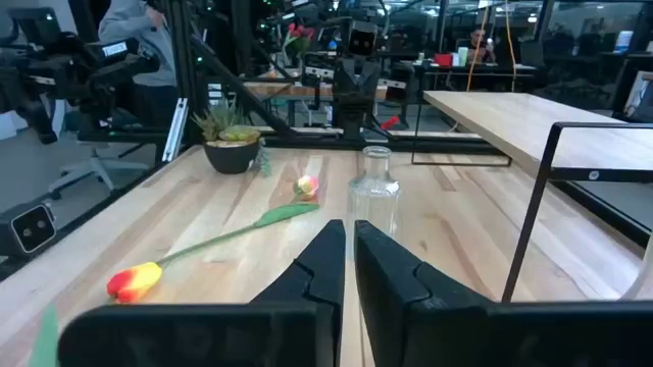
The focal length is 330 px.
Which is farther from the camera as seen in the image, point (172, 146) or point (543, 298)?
point (172, 146)

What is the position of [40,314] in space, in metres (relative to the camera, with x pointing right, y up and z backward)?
(-0.257, -0.121, -0.296)

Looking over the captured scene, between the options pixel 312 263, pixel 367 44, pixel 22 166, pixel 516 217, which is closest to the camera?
pixel 312 263

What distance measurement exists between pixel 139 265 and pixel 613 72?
4.714 meters

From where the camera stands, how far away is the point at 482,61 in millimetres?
3848

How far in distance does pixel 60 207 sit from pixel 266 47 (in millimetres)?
1687

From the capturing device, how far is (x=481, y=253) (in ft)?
1.297

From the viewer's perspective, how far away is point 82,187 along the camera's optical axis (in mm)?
2394

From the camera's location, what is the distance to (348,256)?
0.383m

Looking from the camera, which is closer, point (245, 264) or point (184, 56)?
point (245, 264)

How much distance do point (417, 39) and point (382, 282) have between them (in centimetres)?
472.8

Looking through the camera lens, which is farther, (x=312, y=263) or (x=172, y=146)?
(x=172, y=146)

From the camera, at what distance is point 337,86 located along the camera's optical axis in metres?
0.539

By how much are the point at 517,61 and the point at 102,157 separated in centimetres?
447.5

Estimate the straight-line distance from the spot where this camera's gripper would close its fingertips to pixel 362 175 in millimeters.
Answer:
249

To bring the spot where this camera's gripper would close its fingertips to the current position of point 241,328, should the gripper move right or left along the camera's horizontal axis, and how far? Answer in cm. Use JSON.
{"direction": "left", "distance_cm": 1.9}

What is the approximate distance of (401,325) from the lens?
2.39 inches

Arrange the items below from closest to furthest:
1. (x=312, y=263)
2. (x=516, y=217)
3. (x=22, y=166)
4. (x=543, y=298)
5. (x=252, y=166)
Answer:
(x=312, y=263)
(x=543, y=298)
(x=516, y=217)
(x=252, y=166)
(x=22, y=166)

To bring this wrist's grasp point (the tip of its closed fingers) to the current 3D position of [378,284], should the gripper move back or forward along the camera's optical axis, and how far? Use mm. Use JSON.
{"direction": "back", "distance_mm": 35}

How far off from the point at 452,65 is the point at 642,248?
12.213ft

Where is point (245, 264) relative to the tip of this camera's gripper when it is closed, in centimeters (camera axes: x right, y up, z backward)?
(-9.9, -7.5, -25.8)

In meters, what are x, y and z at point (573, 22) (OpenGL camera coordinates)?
(2.922, 1.848, -3.838)

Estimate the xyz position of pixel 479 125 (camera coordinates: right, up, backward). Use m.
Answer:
(0.178, 0.063, -0.380)

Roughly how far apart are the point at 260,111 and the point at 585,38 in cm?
471.3

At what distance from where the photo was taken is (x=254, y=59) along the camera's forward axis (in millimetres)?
2099

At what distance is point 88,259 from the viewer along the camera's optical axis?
0.368 metres

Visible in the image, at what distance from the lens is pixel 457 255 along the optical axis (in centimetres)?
39.2
